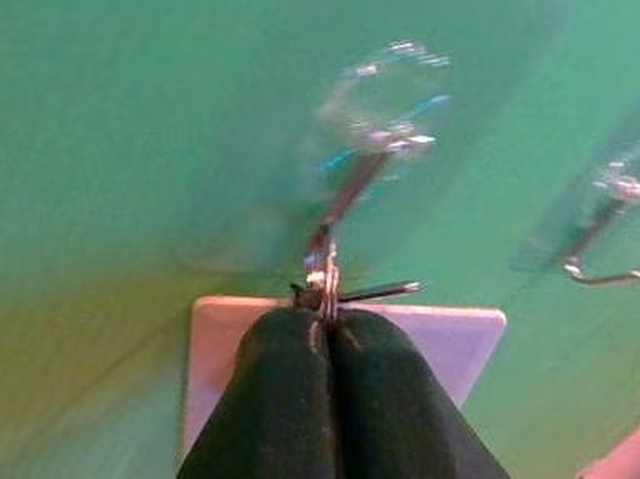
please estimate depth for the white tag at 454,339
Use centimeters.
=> About 13.7 centimeters from the camera.
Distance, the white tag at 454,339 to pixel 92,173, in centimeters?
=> roughly 8.4 centimeters
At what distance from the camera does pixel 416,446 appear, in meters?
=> It's roughly 0.067 meters from the lens.
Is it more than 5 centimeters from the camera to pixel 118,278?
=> Yes
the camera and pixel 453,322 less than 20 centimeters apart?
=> Yes
